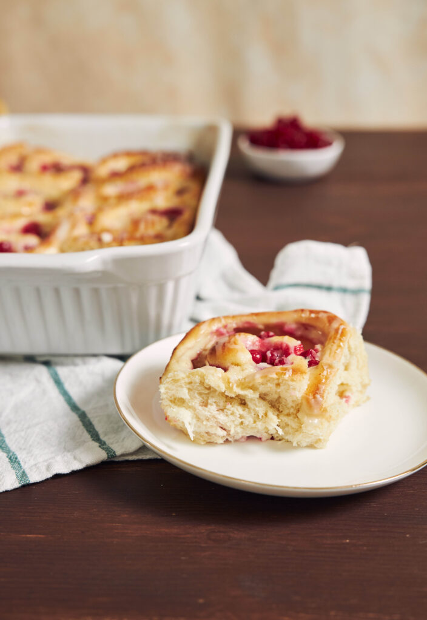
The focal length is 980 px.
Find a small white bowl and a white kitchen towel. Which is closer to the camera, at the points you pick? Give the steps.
Small white bowl: at (292, 158), depth ~ 80.3 cm
White kitchen towel: at (286, 281), depth ~ 64.1 cm
Depths: 64.1 < 80.3
Closer: white kitchen towel
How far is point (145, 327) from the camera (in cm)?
57.1
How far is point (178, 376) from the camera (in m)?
0.489
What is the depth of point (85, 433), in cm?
51.3
